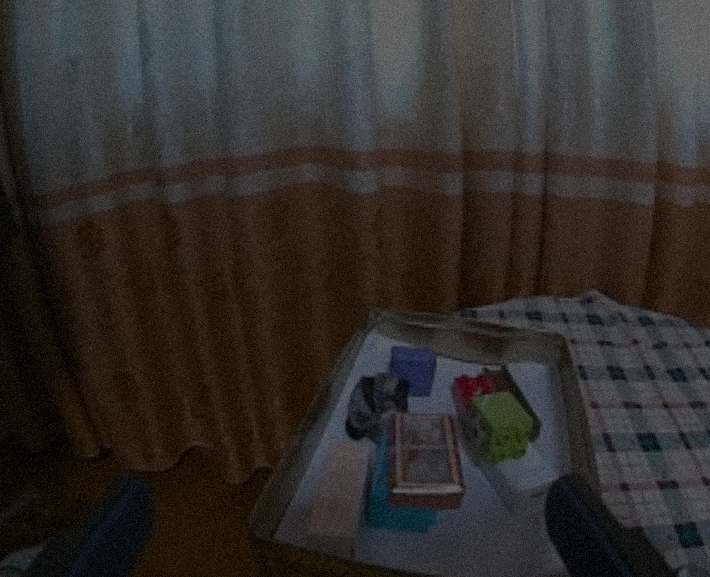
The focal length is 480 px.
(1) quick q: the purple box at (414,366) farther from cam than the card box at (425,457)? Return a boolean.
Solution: True
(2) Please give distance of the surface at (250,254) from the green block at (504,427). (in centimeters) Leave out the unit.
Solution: 59.6
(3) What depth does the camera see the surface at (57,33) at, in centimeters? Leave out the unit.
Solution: 69.5
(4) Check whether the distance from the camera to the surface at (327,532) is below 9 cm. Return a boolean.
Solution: False
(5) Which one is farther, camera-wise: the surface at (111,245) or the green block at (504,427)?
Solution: surface at (111,245)
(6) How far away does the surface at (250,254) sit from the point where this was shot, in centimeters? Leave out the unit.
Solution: 79.5
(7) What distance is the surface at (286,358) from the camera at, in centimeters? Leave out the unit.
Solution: 90.2
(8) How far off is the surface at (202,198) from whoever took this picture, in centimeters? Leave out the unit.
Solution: 80.6
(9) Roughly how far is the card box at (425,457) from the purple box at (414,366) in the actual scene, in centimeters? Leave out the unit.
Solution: 13.1
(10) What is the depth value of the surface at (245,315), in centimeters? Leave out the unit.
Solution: 85.6
